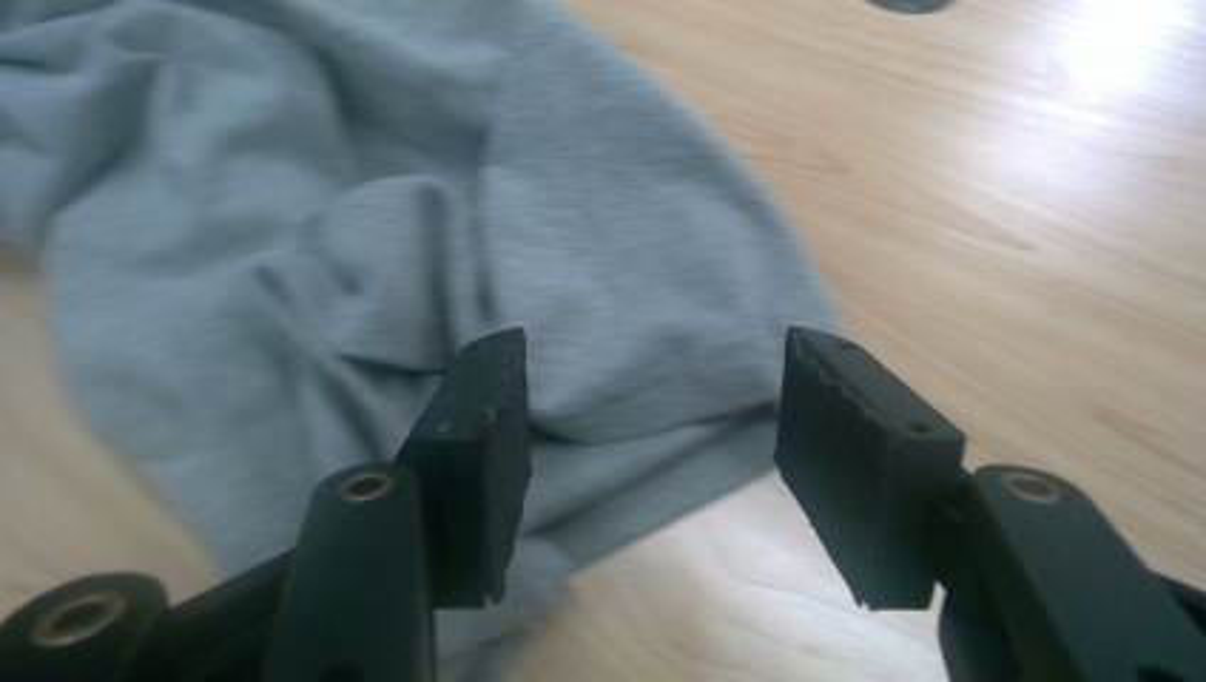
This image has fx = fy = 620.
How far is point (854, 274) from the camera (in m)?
0.22
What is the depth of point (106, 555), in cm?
18.4
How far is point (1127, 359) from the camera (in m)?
0.20
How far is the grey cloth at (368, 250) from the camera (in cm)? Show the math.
True size ≈ 21.0 cm
Endpoints: (137, 468), (597, 36)
Size in pixels = √((597 − 137)² + (468 − 36)²) = 631 px
Distance from the camera = focal length × true size / size in pixels = 620 × 21.0 / 631 = 20.6 cm
